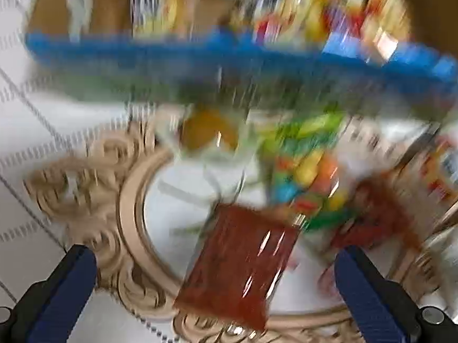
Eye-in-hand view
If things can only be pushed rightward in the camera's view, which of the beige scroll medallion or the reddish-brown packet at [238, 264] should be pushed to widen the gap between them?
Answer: the reddish-brown packet
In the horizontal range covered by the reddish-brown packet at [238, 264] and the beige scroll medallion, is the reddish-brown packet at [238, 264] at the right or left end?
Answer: right
